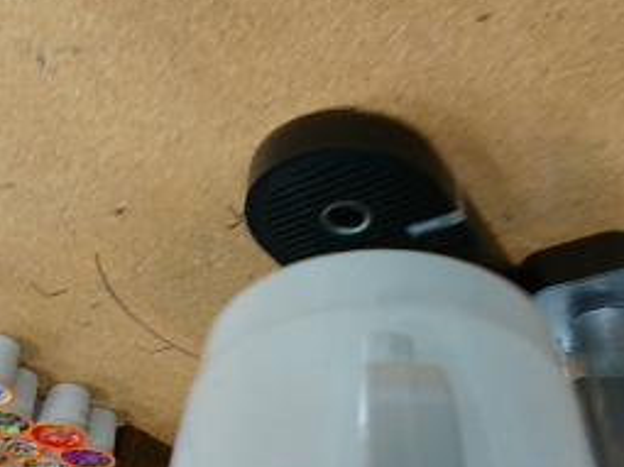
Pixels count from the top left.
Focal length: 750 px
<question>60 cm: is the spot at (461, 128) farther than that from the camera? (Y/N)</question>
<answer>N.</answer>
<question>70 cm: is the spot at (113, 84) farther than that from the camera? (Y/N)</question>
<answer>N.</answer>
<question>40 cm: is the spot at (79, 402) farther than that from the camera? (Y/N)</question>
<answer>Y.</answer>
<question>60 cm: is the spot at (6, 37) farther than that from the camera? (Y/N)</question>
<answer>N.</answer>
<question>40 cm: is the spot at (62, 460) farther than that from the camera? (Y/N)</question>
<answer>Y.</answer>
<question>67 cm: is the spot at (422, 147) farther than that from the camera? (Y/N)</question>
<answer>N.</answer>
